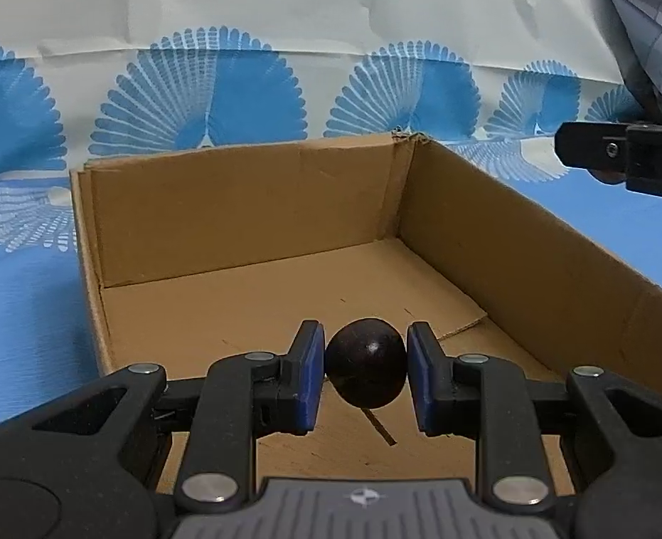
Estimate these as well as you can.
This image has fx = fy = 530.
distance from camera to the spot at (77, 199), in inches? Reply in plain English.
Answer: In this image, the depth of the spot at (77, 199) is roughly 11.2in.
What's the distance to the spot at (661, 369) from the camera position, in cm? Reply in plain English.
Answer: The z-distance from the camera to the spot at (661, 369) is 27.0cm.
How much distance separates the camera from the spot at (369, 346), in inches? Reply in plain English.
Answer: Seen from the camera, the spot at (369, 346) lies at a depth of 5.4in.
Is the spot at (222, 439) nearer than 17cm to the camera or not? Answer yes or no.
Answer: Yes.
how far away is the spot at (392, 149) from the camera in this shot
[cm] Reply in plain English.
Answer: In this image, the depth of the spot at (392, 149) is roughly 42.8cm.
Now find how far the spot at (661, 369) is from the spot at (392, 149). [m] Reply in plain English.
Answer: The distance from the spot at (392, 149) to the spot at (661, 369) is 0.269m.
